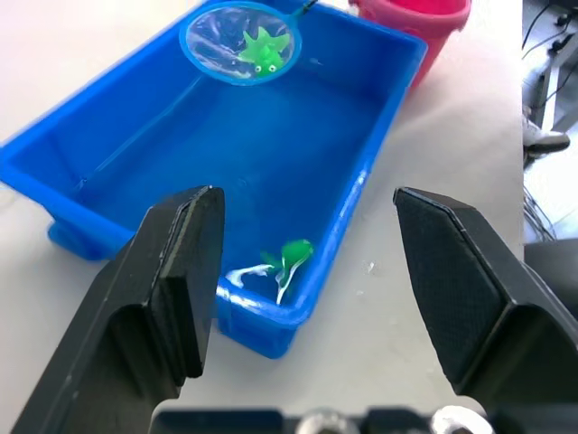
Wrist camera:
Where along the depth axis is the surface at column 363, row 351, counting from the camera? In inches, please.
~7.9 in.

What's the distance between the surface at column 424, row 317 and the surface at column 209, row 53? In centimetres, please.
~17.8 cm.

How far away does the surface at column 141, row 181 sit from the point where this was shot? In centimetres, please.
~23.9 cm.

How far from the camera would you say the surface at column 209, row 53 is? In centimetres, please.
~19.6 cm.

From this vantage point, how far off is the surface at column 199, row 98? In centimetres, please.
~28.6 cm.

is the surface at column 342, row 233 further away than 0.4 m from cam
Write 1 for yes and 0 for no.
0

